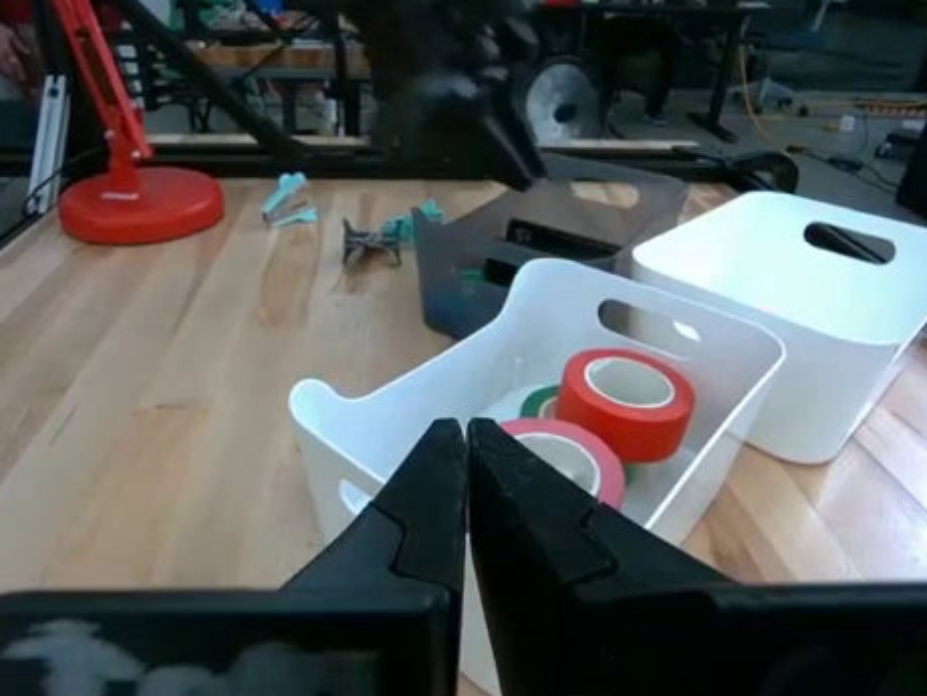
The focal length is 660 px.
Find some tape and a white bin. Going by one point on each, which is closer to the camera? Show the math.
Tape: at (627, 398), depth ≈ 30.9 cm
White bin: at (847, 307), depth ≈ 44.8 cm
Compare the depths: 30.9 < 44.8
Closer: tape
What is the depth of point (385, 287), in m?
0.510
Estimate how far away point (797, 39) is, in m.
4.064
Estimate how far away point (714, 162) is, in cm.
73.9
